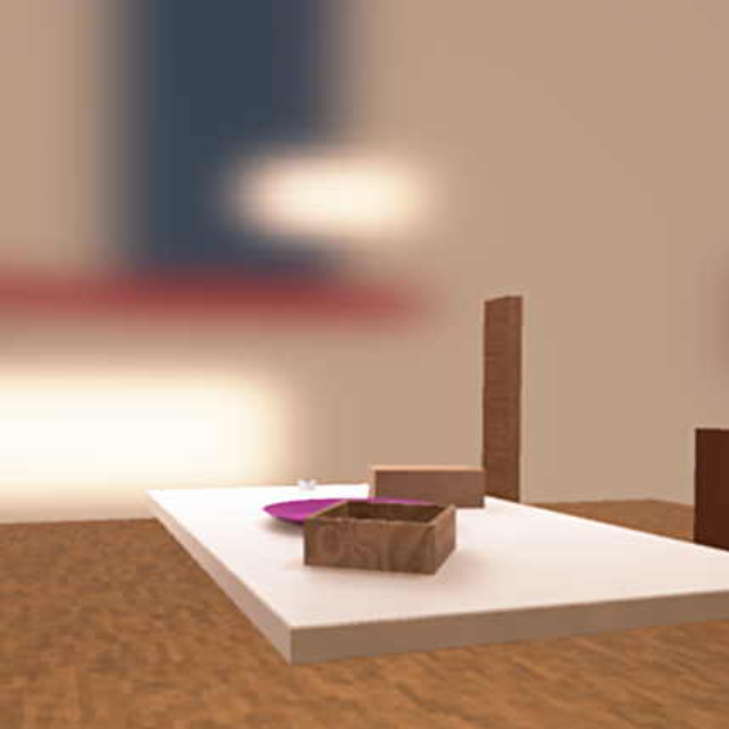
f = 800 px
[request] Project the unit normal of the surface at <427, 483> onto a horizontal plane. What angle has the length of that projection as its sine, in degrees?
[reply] 90
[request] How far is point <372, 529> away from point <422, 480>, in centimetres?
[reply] 47.6
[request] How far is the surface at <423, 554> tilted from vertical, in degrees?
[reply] 0
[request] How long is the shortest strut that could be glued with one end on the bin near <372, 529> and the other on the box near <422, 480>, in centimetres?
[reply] 28.9
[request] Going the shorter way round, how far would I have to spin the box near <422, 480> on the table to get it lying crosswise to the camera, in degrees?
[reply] 8
